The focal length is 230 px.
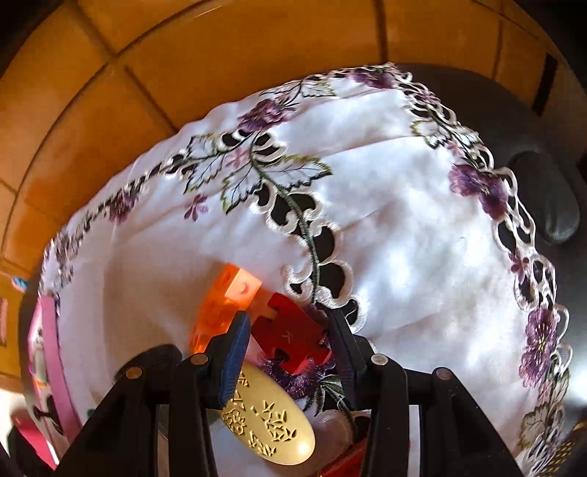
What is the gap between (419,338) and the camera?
110mm

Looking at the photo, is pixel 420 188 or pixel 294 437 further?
pixel 420 188

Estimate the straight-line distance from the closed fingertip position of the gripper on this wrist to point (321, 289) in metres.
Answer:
0.03

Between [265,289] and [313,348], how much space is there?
0.05 metres

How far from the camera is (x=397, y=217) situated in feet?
0.46

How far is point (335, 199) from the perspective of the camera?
0.512ft

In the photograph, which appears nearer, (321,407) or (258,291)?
(321,407)

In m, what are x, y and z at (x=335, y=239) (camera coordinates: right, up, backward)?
(0.031, 0.011, -0.146)

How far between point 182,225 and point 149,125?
0.789 feet

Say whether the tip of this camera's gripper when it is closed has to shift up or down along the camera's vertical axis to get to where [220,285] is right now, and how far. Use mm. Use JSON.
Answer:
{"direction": "up", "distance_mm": 19}

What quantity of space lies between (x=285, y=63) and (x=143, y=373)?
0.38 meters

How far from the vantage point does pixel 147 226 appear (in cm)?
19.9

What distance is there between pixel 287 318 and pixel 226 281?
43mm

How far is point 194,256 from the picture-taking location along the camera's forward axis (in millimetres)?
171

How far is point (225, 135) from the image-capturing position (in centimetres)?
21.3

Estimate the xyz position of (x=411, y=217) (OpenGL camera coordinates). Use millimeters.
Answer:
(84, 27, -136)

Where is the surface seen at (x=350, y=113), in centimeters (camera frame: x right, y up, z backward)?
(6.1, 14.0, -18.4)

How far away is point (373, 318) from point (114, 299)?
9.27 inches

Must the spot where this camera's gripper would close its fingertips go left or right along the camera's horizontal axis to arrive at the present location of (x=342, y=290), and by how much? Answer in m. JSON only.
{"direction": "right", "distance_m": 0.032}

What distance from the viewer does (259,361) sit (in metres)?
0.13

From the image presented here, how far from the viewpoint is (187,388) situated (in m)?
0.06

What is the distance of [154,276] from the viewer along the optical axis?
6.86 inches

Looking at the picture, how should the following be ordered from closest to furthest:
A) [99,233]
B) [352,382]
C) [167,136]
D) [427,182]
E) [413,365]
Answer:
1. [352,382]
2. [413,365]
3. [427,182]
4. [99,233]
5. [167,136]

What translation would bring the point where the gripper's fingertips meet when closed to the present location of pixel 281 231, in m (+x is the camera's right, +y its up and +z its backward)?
(-0.006, 0.054, -0.029)

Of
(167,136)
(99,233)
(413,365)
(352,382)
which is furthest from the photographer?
(167,136)

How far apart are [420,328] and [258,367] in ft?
0.33

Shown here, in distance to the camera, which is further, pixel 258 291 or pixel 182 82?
pixel 182 82
